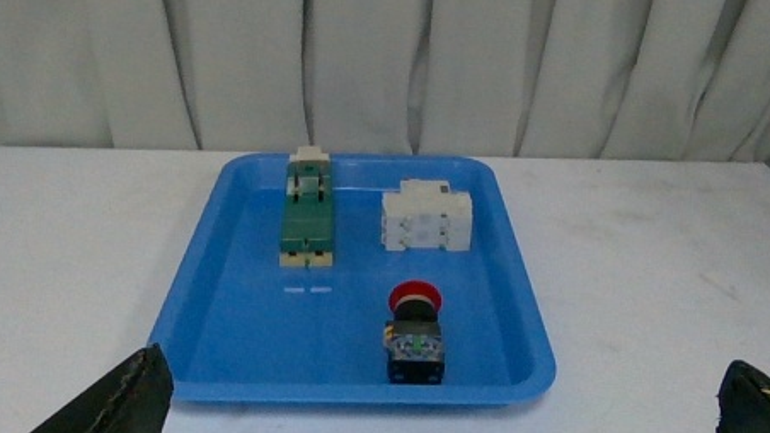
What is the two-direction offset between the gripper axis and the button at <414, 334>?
0.019m to the right, then 0.226m down.
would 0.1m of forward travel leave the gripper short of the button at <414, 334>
Yes.
